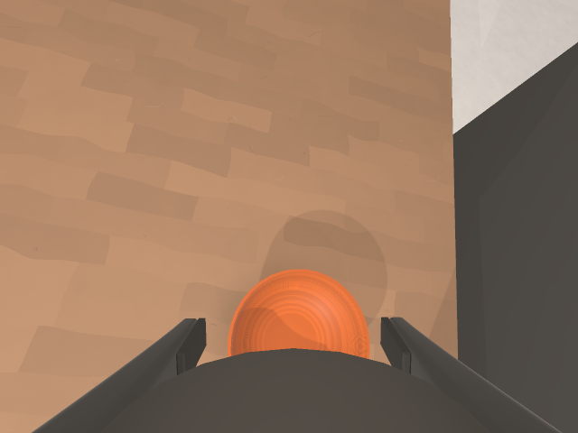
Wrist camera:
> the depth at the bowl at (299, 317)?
Estimated at 39.1 cm.
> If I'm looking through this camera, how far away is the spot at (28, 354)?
Looks like 32.1 cm.
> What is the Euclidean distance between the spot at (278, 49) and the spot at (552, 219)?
59.7 cm or so.
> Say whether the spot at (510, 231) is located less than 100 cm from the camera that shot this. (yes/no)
Yes.
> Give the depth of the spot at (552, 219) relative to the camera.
About 67.8 cm.
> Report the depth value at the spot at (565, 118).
Depth: 69.6 cm.
